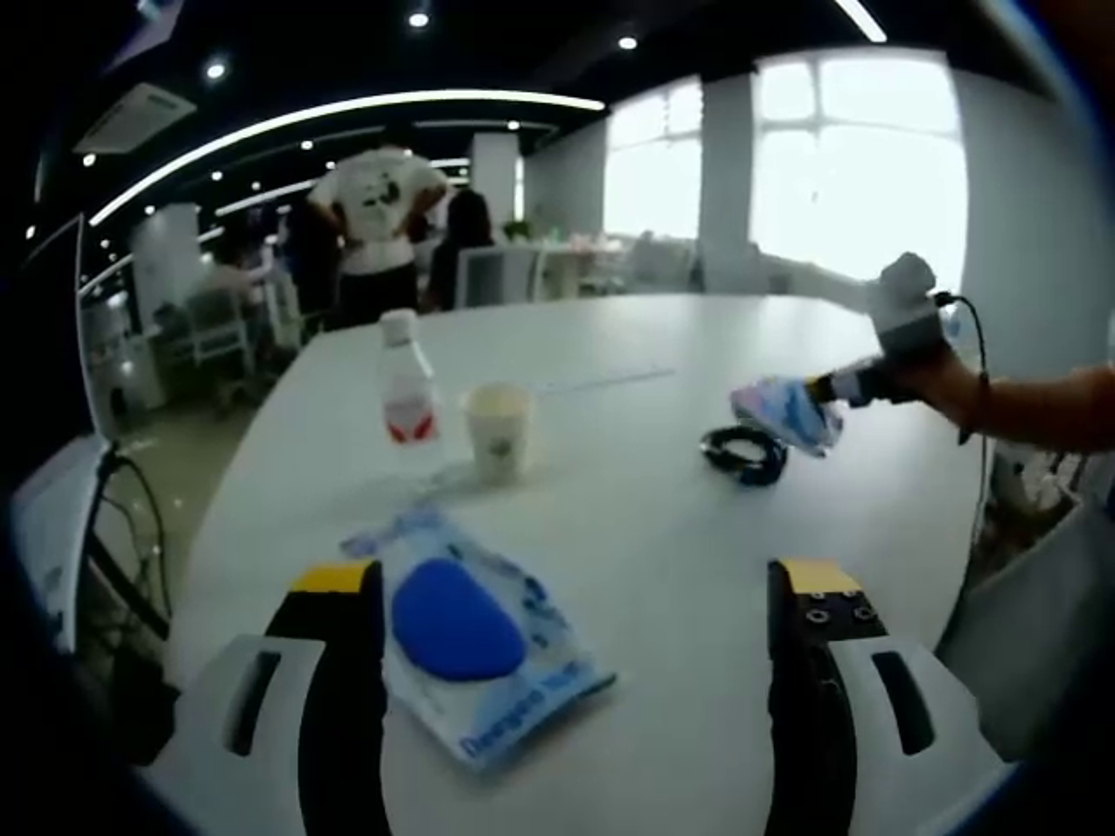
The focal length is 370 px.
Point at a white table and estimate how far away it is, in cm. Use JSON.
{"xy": [645, 523], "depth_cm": 31.4}
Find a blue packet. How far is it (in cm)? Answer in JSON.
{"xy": [783, 413], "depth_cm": 26.6}
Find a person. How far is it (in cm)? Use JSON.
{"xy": [380, 211], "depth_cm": 137.2}
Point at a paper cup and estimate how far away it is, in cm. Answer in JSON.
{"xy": [499, 429], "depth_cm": 32.8}
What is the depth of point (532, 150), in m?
5.407
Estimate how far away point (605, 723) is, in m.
0.157
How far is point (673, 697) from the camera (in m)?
0.170
